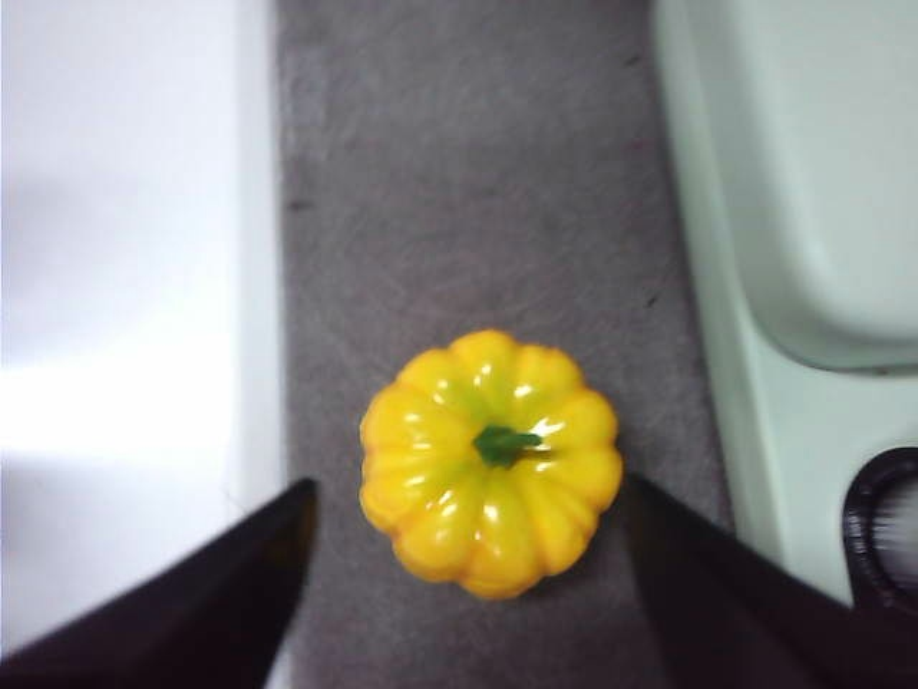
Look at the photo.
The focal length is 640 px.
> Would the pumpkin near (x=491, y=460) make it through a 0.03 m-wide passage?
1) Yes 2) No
2) No
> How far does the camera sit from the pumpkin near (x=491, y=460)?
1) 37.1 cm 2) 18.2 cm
2) 18.2 cm
